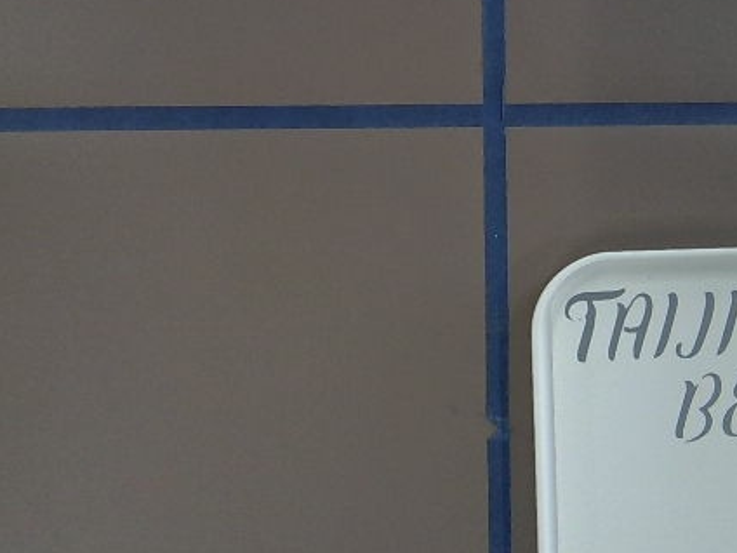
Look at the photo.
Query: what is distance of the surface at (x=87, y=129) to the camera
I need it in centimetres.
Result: 34.1 cm
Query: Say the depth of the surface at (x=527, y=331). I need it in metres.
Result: 0.352 m
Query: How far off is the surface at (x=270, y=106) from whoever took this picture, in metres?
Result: 0.343 m
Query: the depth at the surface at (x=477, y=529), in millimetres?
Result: 356 mm
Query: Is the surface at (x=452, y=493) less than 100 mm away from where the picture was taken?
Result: no
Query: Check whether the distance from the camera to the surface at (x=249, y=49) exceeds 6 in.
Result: yes
